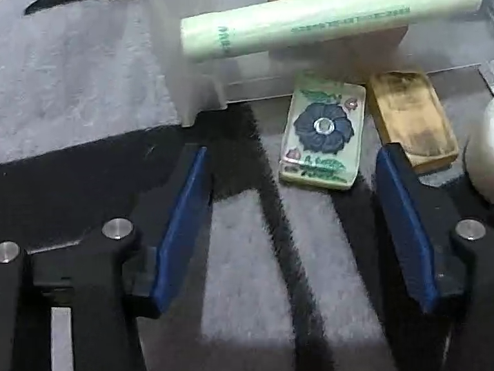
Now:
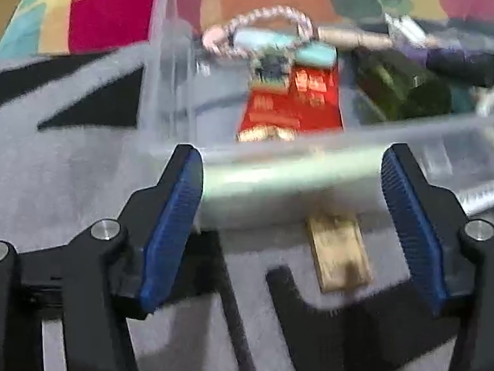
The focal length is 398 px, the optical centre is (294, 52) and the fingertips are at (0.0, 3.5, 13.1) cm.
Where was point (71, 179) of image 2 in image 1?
[62, 60]
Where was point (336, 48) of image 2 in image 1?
out of view
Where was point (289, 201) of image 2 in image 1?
[344, 47]
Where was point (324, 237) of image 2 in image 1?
[391, 100]
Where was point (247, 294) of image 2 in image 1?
[293, 184]
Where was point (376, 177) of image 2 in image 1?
[450, 16]
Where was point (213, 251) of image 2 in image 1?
[244, 132]
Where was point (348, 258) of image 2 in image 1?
[425, 125]
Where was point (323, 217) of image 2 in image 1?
[387, 76]
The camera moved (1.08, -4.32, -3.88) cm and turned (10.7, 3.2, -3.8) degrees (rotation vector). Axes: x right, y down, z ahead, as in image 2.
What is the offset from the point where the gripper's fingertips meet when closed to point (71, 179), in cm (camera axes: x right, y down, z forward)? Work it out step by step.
In image 1: (62, 60)
Lens distortion: too large to triangulate
Estimated depth ≈ 17.9 cm
Right of the camera ≈ -11.8 cm
Down from the camera ≈ 6.7 cm
Offset = (right, down, depth) − fingertips = (-11.8, 6.7, 17.9) − (0.0, 3.5, 13.1) = (-11.8, 3.2, 4.8) cm
Is that point where the fingertips would close? no
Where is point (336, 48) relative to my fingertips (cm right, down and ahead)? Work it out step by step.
In image 1: out of view, so can't triangulate
Estimated depth ≈ 29.1 cm
Right of the camera = (x − centre x) × depth / focal length = (336 − 294) × 29.1 / 398 = 3.1 cm
Down from the camera = (y − centre y) × depth / focal length = (48 − 52) × 29.1 / 398 = -0.3 cm
Offset = (right, down, depth) − fingertips = (3.1, -0.3, 29.1) − (0.0, 3.5, 13.1) = (3.1, -3.8, 16.0) cm
Is that point where the fingertips would close? no
